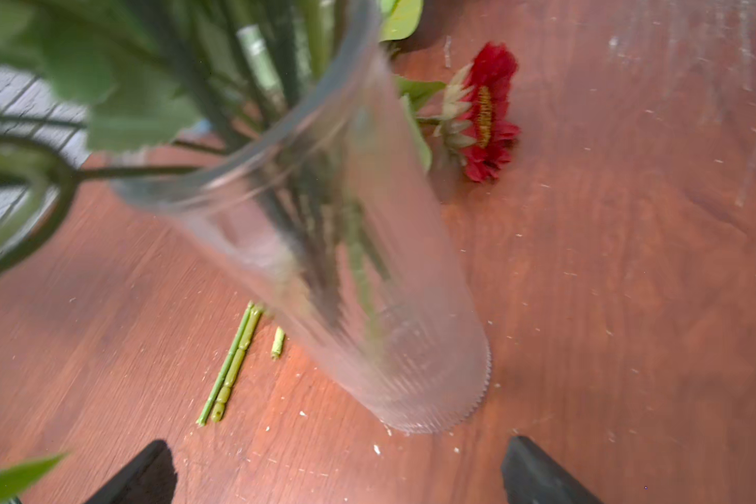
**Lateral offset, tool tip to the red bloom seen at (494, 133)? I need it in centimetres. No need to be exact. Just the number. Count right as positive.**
11

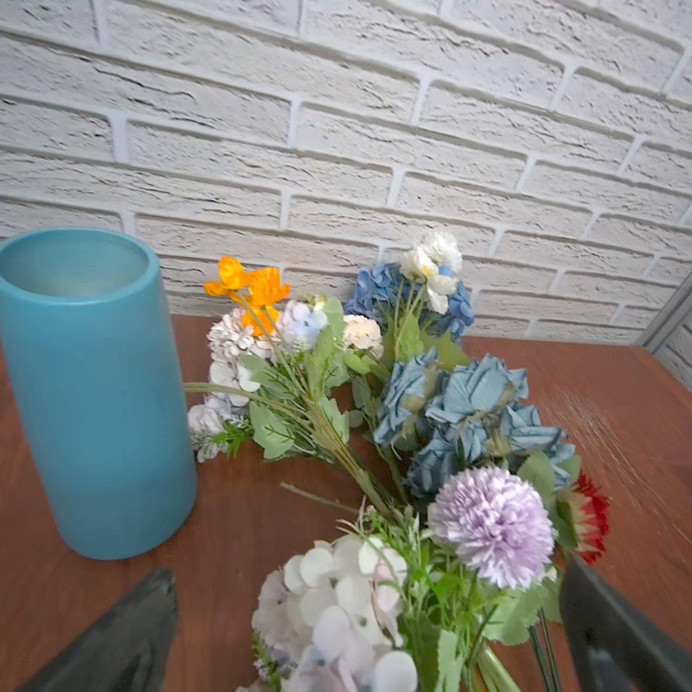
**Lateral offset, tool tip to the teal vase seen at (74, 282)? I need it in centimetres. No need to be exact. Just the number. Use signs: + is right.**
-17

